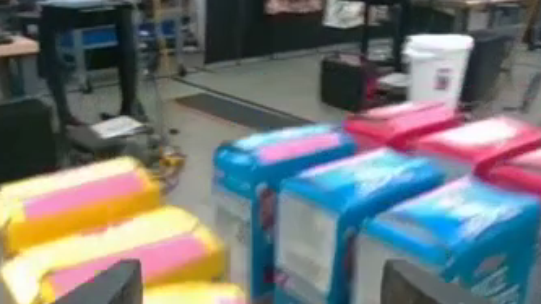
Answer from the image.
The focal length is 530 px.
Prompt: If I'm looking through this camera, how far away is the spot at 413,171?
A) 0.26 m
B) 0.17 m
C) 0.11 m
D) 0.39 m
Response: A) 0.26 m

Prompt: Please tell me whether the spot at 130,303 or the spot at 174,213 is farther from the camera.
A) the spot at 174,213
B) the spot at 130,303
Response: A) the spot at 174,213

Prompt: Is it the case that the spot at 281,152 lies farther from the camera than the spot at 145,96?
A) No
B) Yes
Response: A) No

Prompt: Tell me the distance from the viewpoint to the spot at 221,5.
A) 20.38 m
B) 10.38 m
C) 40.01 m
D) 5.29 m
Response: D) 5.29 m

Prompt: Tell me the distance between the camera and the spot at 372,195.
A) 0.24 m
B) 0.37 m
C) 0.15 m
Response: A) 0.24 m

